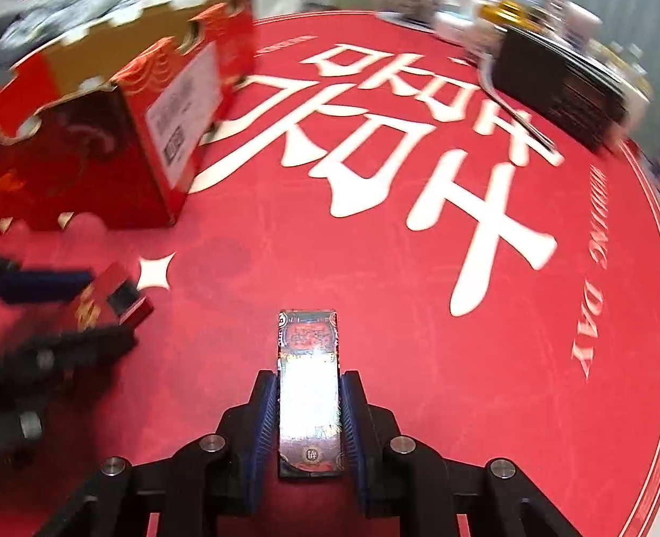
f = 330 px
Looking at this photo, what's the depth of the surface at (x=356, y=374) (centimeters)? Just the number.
11.6
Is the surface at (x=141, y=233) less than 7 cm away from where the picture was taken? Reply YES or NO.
NO
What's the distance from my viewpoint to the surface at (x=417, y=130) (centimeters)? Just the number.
23.6
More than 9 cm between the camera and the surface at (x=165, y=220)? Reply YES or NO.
YES
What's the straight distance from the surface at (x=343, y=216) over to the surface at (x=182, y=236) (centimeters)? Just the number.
8.7
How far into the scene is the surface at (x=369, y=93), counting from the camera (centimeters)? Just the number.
26.6
